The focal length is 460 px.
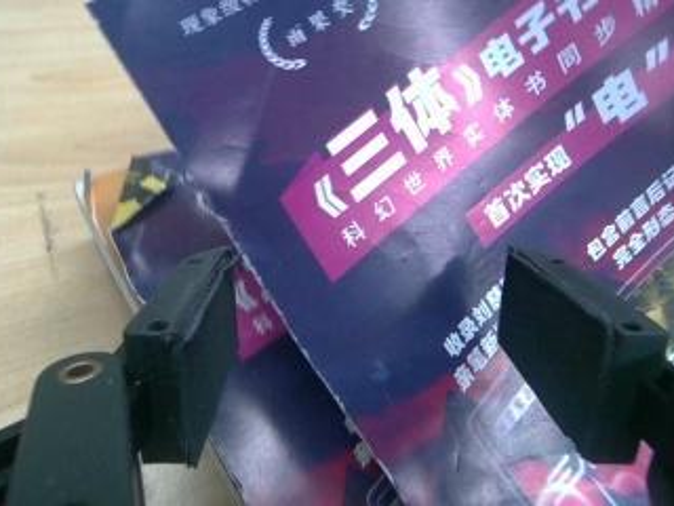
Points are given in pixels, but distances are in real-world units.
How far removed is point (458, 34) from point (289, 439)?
0.11 metres

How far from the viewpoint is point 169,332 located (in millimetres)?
66

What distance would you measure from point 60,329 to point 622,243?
0.17 metres

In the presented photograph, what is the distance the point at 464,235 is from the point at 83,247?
0.13m

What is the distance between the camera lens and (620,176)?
0.14m

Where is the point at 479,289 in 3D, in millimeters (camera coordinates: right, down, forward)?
(32, 8, 104)

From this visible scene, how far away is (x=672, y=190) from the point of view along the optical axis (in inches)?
5.56

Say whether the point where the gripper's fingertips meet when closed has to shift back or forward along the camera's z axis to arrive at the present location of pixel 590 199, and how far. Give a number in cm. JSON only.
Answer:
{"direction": "forward", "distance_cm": 2.0}

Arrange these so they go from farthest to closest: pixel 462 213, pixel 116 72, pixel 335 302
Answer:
1. pixel 116 72
2. pixel 462 213
3. pixel 335 302

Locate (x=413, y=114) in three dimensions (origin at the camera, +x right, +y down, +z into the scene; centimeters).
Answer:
(1.9, -3.4, 11.4)

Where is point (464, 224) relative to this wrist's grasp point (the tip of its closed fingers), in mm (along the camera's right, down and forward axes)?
(27, -14, 6)

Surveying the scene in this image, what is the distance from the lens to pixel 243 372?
0.11 meters

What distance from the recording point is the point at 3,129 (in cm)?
18.2

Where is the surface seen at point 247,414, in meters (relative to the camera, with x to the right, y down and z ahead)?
(-0.022, 0.040, 0.112)

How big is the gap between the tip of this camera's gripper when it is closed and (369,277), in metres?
0.02

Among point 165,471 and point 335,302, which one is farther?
point 165,471

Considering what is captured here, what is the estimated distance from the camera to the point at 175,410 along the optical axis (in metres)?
0.07

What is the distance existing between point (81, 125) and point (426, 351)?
0.584 ft

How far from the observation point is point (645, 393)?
6.4 cm

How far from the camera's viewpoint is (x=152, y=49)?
9.6 centimetres

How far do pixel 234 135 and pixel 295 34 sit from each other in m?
0.03

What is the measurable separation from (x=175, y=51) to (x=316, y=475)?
0.10 meters

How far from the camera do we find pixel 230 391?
107 millimetres

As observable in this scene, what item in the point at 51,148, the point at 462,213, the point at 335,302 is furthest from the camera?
the point at 51,148

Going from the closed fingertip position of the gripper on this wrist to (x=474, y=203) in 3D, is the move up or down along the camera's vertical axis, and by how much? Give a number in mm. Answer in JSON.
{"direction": "up", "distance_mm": 19}

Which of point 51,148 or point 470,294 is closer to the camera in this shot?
point 470,294

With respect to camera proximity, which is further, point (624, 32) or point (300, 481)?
point (624, 32)
